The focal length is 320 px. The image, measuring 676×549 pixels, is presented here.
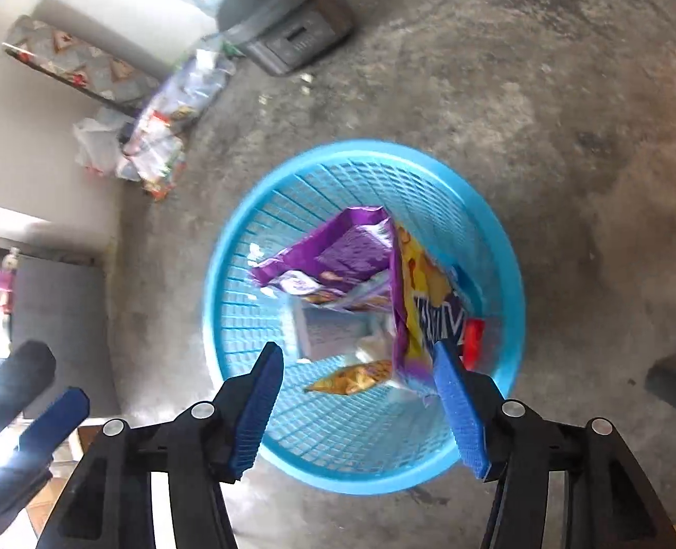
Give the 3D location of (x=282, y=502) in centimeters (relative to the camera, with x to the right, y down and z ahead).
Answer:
(-11.2, 42.3, 47.0)

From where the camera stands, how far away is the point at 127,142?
0.808 metres

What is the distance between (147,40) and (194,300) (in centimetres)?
99.8

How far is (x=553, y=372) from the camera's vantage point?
29.8 cm

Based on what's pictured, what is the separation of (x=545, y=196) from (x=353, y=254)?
0.965ft

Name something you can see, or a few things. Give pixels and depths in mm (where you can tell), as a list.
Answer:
- purple bag [336, 254]: 201 mm
- yellow-printed bag [418, 293]
- smaller yellow bag [356, 378]

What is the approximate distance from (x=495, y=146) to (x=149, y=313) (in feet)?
2.901

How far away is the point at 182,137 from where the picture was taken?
0.766 meters

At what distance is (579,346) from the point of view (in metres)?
0.285

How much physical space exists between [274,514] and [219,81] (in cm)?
104.6

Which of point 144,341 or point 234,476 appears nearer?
point 234,476

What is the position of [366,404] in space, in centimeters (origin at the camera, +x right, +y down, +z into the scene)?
(2.8, 13.6, 31.0)

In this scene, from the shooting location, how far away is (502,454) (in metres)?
0.060

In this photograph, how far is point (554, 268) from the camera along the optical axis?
315mm

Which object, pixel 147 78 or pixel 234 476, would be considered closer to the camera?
pixel 234 476

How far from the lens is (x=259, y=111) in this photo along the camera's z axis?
0.628 meters

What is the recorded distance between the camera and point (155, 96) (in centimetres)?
77.8
